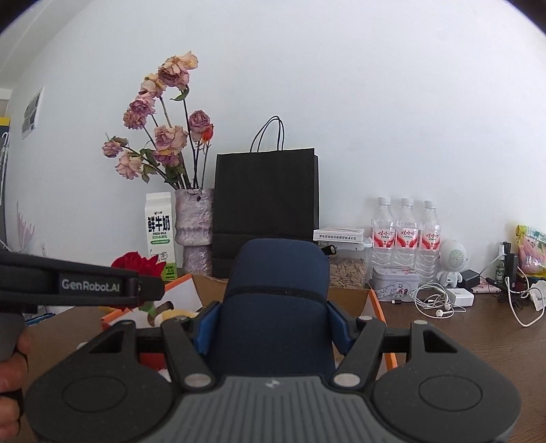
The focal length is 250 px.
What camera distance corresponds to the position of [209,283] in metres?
0.454

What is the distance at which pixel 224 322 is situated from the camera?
0.114 metres

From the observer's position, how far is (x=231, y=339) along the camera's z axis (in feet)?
0.354

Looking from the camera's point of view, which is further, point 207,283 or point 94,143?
point 94,143

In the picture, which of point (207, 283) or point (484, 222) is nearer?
point (207, 283)

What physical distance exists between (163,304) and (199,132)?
0.378 m

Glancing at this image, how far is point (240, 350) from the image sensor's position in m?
0.104

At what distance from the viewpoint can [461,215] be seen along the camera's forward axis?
21.38 inches

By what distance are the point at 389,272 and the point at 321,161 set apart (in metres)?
0.328

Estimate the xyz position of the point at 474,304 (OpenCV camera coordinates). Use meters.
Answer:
(0.467, 0.135, 0.442)

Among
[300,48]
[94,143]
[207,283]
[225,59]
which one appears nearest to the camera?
[207,283]

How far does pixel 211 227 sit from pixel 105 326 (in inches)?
16.51

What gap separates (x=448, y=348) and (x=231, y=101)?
0.778m

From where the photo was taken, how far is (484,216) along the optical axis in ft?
1.707

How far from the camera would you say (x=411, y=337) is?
2.95 inches

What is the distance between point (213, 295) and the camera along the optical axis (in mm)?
458

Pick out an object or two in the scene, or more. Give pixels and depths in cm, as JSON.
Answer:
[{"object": "dark navy case", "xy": [276, 296], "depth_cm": 12.1}]

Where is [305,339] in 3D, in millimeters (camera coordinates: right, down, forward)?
(14, 42, 108)
